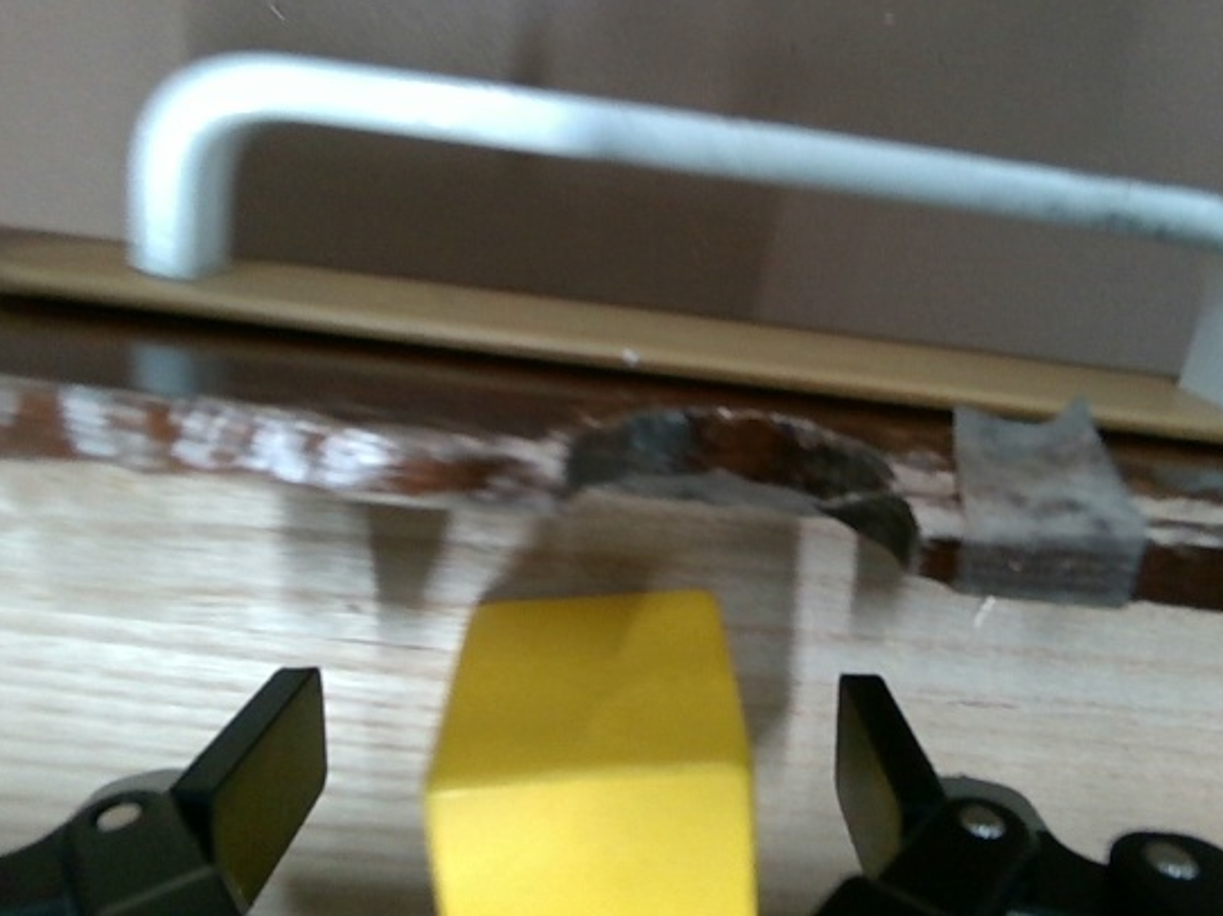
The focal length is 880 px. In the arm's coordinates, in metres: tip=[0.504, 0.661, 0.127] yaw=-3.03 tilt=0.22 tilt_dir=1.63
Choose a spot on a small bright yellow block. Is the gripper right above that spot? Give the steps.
Small bright yellow block: at (587, 790)
Going straight down, the gripper lands at: (588, 695)
Error right in the image ≈ 0.002 m
Error up in the image ≈ 0.012 m (measured parallel to the ground, though from here the point appears below the landing spot)
Image right, in the arm's axes = (cos(yaw), sin(yaw)) = (cos(-3.03), sin(-3.03)) = (-0.994, -0.111)
Image up, in the arm's axes = (-sin(yaw), cos(yaw)) = (0.111, -0.994)
Move = error right × image right + error up × image up = 0.002 × (-0.994, -0.111) + 0.012 × (0.111, -0.994) = (-0.001, -0.012) m
Goal = tip + move = (0.504, 0.661) + (-0.001, -0.012) = (0.503, 0.649) m
Distance to move = √((-0.001)² + (-0.012)²) = 0.012 m
Lined up (within 0.02 m)? 0.012 < 0.02, so yes
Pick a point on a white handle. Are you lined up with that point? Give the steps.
White handle: at (192, 127)
Going straight down, the gripper lands at: (588, 695)
Error right in the image ≈ -0.048 m
Error up in the image ≈ 0.104 m
Image right, in the arm's axes = (cos(yaw), sin(yaw)) = (cos(-3.03), sin(-3.03)) = (-0.994, -0.111)
Image up, in the arm's axes = (-sin(yaw), cos(yaw)) = (0.111, -0.994)
Move = error right × image right + error up × image up = -0.048 × (-0.994, -0.111) + 0.104 × (0.111, -0.994) = (0.059, -0.098) m
Goal = tip + move = (0.504, 0.661) + (0.059, -0.098) = (0.563, 0.563) m
Distance to move = √(0.059² + (-0.098)²) = 0.114 m
Lined up (within 0.02 m)? 0.114 ≥ 0.02, so no
